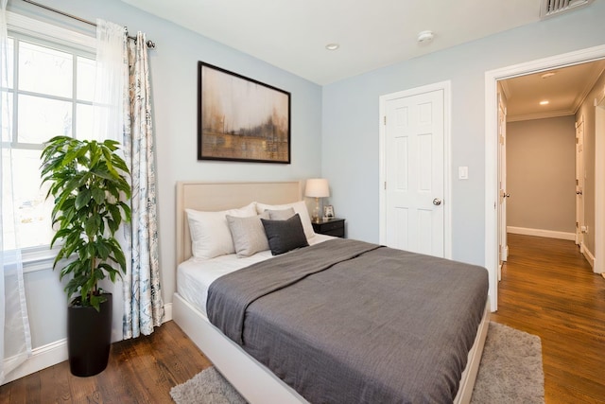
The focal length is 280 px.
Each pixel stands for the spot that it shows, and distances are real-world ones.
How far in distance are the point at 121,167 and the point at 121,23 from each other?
120 cm

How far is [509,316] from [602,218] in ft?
7.38

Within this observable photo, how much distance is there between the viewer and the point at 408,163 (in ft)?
10.7

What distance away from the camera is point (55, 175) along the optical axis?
172cm

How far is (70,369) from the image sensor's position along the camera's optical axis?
185cm

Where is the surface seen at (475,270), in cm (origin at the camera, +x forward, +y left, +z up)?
(203, -124, -49)

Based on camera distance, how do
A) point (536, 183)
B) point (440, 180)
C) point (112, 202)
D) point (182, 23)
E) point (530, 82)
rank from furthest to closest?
point (536, 183), point (530, 82), point (440, 180), point (182, 23), point (112, 202)

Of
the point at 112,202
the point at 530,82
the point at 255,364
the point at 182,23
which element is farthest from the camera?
the point at 530,82

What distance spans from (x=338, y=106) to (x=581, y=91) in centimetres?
368

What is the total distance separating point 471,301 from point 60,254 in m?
2.49

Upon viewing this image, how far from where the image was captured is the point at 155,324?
227cm

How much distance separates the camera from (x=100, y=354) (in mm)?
1836

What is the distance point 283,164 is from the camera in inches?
140

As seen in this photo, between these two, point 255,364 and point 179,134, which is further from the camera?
point 179,134

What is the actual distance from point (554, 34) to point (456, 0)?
1.00m

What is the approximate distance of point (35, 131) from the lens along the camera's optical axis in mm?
1877

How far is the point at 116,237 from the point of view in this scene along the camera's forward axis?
2109mm

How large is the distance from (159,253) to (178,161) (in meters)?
0.83

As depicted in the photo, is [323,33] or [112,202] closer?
[112,202]

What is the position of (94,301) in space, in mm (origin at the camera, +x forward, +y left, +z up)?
(1788, 1324, -631)

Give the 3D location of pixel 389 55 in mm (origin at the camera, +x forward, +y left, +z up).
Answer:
(3090, -960, 1608)

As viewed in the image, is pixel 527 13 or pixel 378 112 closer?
pixel 527 13

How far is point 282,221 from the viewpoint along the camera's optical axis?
255 centimetres
